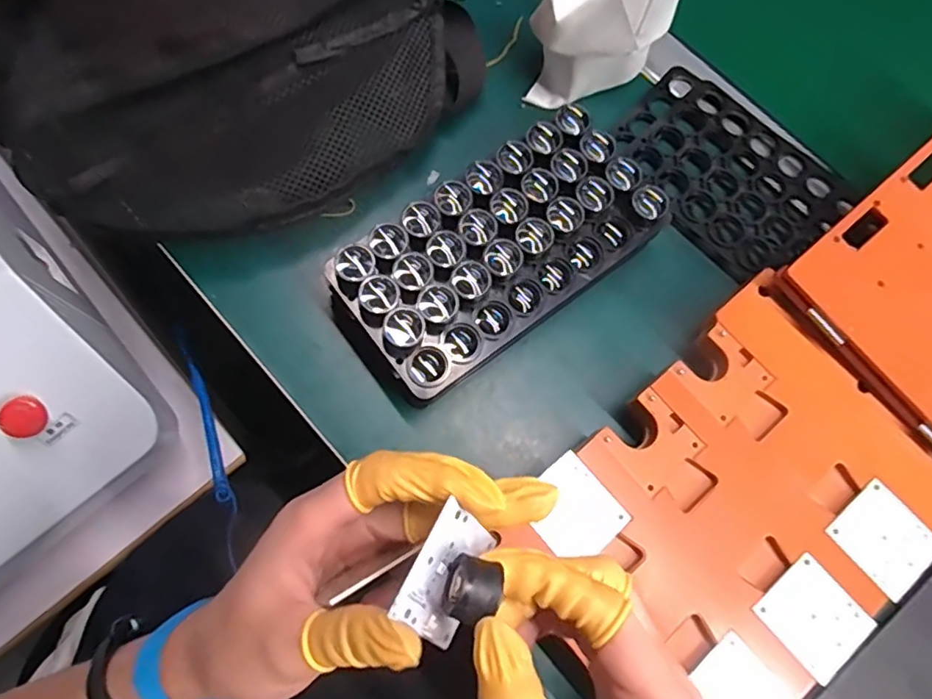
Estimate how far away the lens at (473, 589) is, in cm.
19.6
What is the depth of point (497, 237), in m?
0.332
